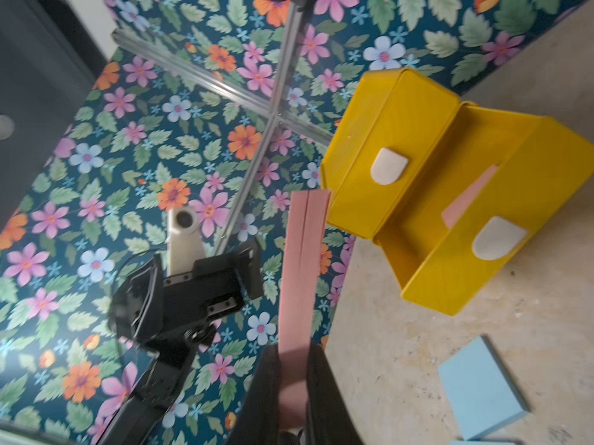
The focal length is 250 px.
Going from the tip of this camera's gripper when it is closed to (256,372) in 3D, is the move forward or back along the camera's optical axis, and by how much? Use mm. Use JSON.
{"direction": "back", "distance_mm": 19}

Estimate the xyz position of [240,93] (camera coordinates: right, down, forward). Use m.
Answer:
(-0.187, -0.394, 0.797)

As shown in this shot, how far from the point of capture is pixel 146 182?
0.727 m

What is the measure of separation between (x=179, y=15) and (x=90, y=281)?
705mm

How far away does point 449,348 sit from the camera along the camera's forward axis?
1.165 feet

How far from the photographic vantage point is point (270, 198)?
823mm

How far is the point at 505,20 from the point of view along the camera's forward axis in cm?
42.7

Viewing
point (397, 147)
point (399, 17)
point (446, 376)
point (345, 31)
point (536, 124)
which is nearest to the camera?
point (536, 124)

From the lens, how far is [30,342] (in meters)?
0.621

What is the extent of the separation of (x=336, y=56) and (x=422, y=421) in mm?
679

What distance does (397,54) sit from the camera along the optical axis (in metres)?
0.546

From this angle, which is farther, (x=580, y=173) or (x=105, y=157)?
(x=105, y=157)

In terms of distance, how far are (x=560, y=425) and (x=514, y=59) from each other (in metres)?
0.494

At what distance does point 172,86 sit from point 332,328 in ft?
2.803

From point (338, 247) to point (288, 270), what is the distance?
79.6 centimetres

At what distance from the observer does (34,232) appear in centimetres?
64.9

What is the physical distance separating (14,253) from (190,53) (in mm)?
708

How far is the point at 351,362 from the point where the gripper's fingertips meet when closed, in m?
0.538

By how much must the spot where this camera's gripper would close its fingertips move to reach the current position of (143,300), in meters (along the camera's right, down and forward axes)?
(-0.139, 0.019, 0.130)

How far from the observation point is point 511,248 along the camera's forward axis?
0.744 ft

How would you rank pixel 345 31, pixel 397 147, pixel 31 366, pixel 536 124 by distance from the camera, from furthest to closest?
pixel 31 366 → pixel 345 31 → pixel 397 147 → pixel 536 124

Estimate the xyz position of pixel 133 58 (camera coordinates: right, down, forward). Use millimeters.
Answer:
(-525, -489, 761)

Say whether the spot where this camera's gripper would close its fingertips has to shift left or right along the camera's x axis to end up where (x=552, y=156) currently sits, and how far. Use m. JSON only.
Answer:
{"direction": "right", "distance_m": 0.201}

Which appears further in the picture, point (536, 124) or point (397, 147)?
point (397, 147)

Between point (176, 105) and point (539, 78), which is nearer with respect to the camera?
point (539, 78)

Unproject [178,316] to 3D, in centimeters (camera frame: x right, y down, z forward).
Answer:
(-12.3, 9.1, 25.3)

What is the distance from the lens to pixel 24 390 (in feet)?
1.992
